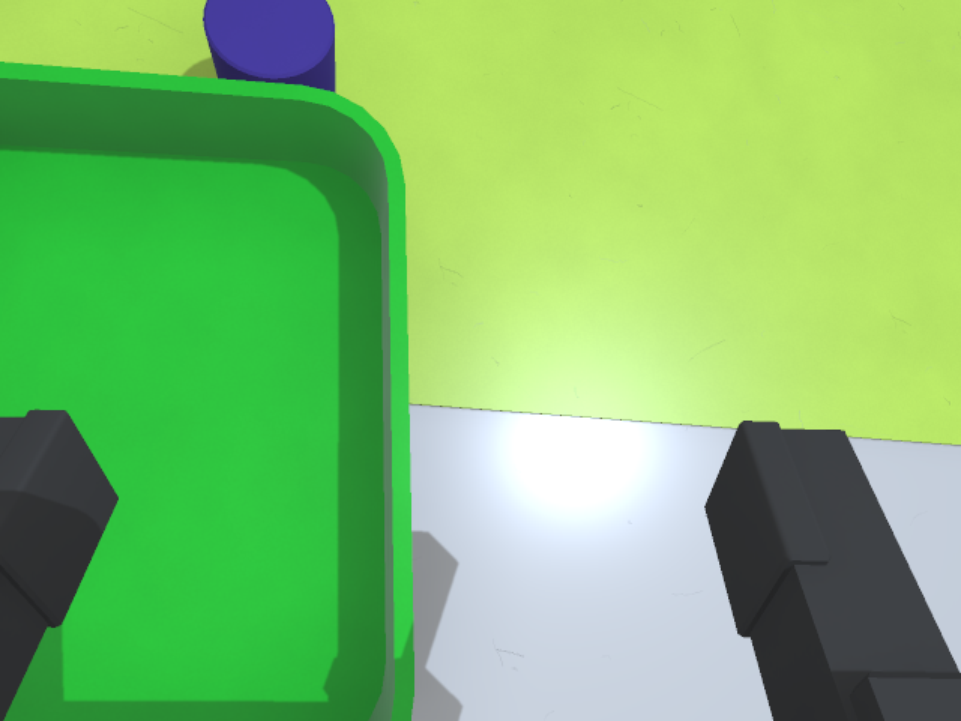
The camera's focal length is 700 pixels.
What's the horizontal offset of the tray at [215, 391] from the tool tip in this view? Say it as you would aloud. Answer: Left: six centimetres
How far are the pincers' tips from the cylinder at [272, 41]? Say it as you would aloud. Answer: Thirteen centimetres
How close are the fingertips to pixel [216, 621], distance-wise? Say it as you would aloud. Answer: Eleven centimetres
